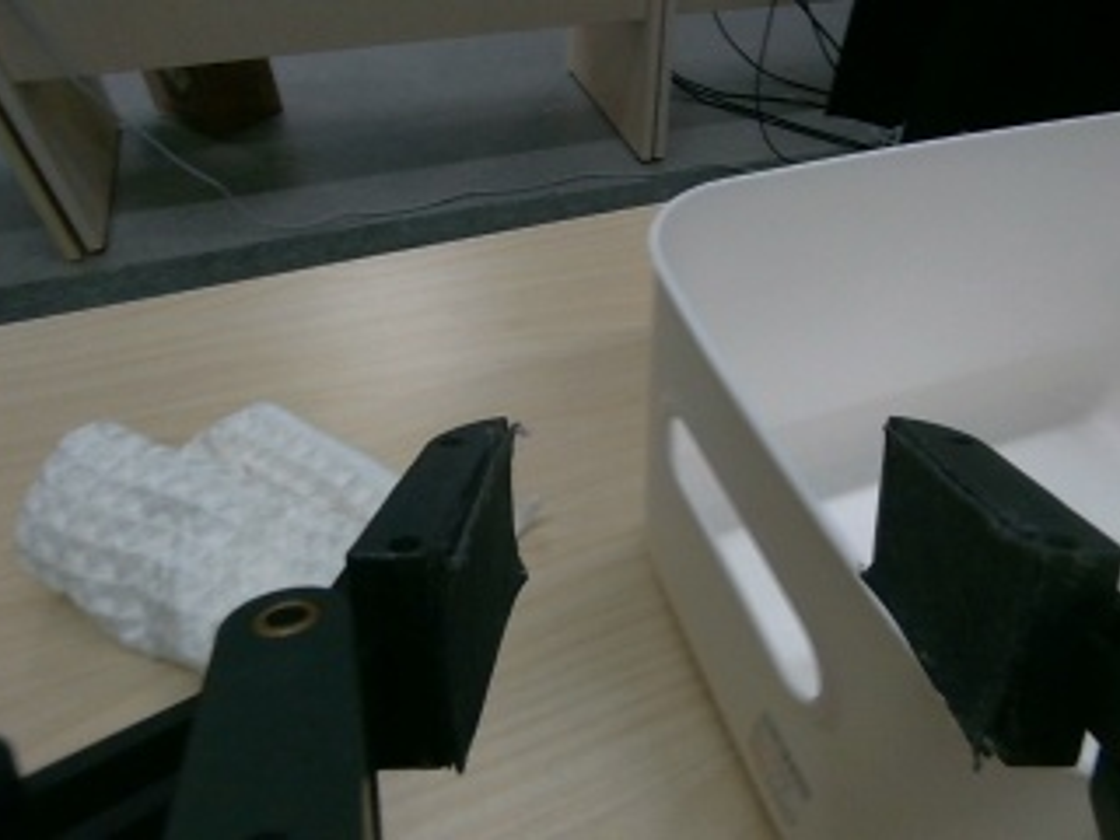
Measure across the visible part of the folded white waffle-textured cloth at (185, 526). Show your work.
True size ≈ 10.2 cm
Edges: (115, 634), (266, 403)
Size in pixels = √((266 - 115)² + (634 - 403)²) = 276 px
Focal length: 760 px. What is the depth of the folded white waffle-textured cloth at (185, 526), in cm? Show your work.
Distance = focal length · true size / size in pixels = 760 · 10.2 / 276 = 28.1 cm
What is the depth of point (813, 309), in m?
0.275
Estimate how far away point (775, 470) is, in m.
0.171
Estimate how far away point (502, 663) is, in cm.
27.6
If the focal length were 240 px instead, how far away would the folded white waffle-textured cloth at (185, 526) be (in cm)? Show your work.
Distance = focal length · true size / size in pixels = 240 · 10.2 / 276 = 8.9 cm
